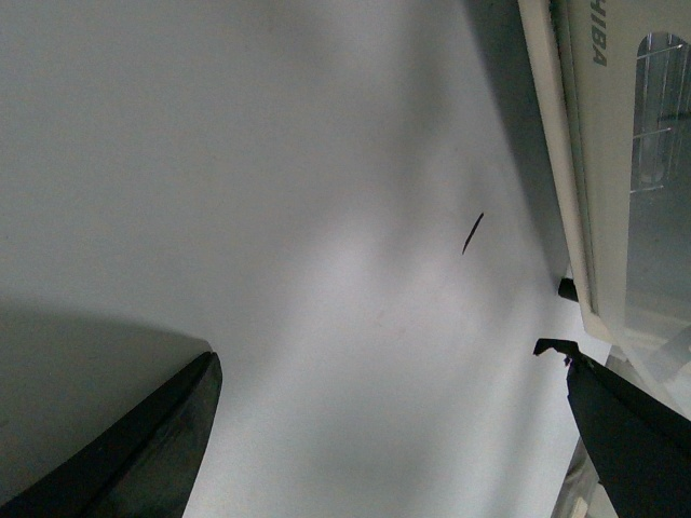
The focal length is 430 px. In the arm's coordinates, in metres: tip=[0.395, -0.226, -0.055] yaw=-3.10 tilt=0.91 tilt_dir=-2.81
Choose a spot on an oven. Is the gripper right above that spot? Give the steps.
Oven: at (622, 140)
Where the gripper would land: (295, 321)
Gap right in the picture ≈ 0.103 m
Gap up in the picture ≈ 0.051 m
Picture right, in the arm's axes = (cos(yaw), sin(yaw)) = (cos(-3.10), sin(-3.10)) = (-0.999, -0.042)
Picture up, in the arm's axes = (-sin(yaw), cos(yaw)) = (0.042, -0.999)
Move = gap right * picture right + gap up * picture up = 0.103 * (-0.999, -0.042) + 0.051 * (0.042, -0.999) = (-0.101, -0.055) m
Target = tip + move = (0.395, -0.226) + (-0.101, -0.055) = (0.294, -0.281) m
Distance to move = sqrt((-0.101)^2 + (-0.055)^2) = 0.115 m
Lined up (within 0.02 m)? 0.115 >= 0.02, so no
